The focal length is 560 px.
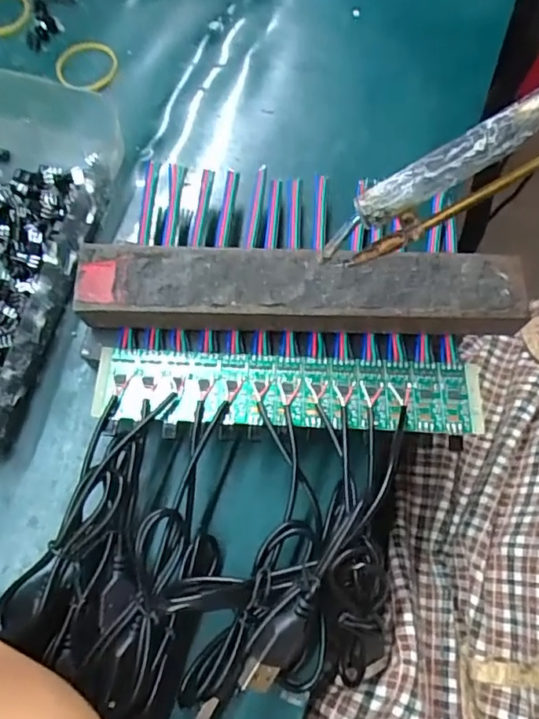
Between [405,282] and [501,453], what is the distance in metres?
0.122

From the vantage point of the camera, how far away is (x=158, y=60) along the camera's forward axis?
31.4 cm

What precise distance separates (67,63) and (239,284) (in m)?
0.184

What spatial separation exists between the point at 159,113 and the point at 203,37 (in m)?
0.056

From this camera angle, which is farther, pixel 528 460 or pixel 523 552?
pixel 528 460

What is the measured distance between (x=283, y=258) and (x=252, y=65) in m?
0.142

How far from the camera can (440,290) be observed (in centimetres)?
23.6

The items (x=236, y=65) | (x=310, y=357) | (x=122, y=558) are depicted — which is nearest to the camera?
(x=122, y=558)

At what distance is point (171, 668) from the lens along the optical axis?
0.225 meters

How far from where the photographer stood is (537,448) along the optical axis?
0.301 meters

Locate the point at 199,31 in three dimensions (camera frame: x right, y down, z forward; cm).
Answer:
(-4.0, -18.7, 32.0)

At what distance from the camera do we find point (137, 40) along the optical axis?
1.043ft

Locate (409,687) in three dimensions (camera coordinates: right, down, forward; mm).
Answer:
(62, 145, 243)

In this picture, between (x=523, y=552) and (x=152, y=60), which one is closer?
(x=523, y=552)

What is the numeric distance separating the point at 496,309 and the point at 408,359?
0.137 feet

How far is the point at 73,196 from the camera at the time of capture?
282mm

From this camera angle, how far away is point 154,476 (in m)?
0.265

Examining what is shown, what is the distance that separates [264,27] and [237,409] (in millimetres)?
225

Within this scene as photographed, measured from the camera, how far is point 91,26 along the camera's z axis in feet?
1.047

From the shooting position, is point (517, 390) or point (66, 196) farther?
point (517, 390)

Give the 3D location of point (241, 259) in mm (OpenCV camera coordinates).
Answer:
(-12, -43, 239)

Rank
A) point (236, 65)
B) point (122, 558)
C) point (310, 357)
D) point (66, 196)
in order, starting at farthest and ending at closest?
point (236, 65) → point (66, 196) → point (310, 357) → point (122, 558)

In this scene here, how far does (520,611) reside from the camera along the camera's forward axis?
10.30 inches
